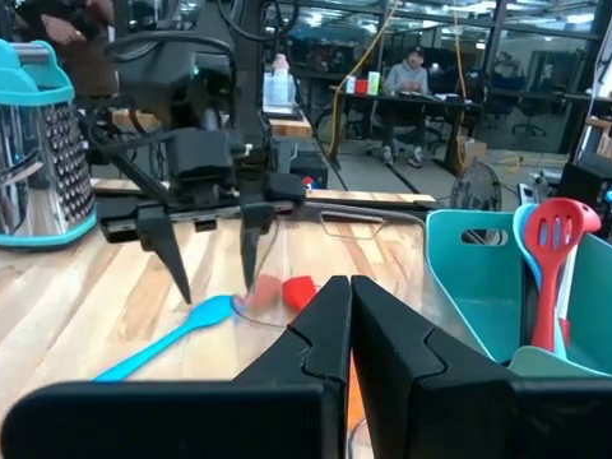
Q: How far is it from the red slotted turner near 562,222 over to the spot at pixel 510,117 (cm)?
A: 437.6
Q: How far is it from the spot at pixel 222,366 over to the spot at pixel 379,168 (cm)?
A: 359.5
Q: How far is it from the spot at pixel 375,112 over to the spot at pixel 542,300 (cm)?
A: 390.0
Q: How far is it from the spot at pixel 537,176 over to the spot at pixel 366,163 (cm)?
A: 149.2
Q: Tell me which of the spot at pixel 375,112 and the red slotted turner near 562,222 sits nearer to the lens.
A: red slotted turner near 562,222
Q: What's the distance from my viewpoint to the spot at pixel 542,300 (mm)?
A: 372
